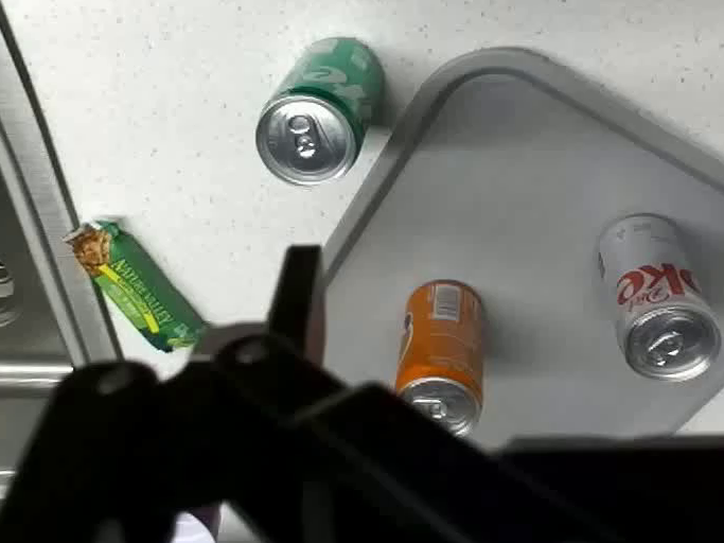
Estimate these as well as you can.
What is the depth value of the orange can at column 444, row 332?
Depth: 52.7 cm.
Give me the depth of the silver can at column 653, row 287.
Somewhere near 46.3 cm.
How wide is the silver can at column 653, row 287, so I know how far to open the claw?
5.0 cm
